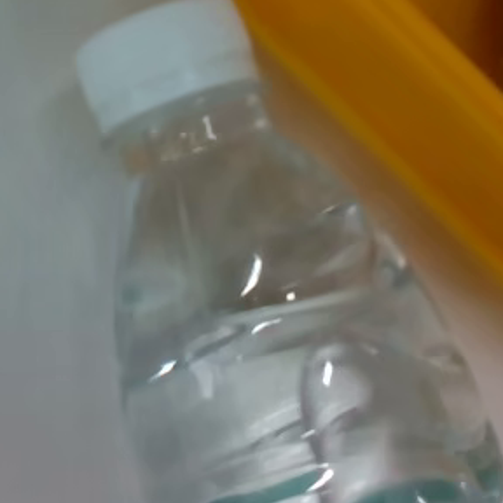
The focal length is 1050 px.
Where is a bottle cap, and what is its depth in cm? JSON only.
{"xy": [184, 48], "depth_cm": 19.8}
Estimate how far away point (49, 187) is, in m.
0.22
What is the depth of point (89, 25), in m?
0.23
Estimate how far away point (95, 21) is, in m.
0.23
